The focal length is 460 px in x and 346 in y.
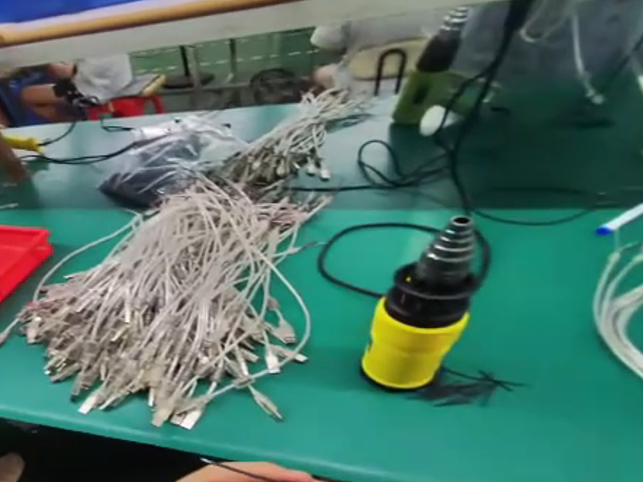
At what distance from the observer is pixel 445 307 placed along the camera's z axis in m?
0.455

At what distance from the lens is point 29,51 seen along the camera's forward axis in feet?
1.677

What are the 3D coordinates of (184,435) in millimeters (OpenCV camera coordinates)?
(-148, 299, 480)

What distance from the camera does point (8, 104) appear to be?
2224mm

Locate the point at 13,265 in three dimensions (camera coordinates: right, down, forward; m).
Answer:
(-0.522, 0.044, 0.680)

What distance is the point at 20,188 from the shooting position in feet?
3.297

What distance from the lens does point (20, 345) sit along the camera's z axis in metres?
0.569

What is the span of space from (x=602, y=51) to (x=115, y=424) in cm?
132.5

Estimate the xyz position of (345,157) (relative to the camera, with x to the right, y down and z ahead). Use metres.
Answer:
(0.034, -0.230, 1.104)

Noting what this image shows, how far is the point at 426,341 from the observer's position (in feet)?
1.559

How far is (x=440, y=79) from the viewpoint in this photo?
1.135 m

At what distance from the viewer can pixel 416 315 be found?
458 mm

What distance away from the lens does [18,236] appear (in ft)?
2.324
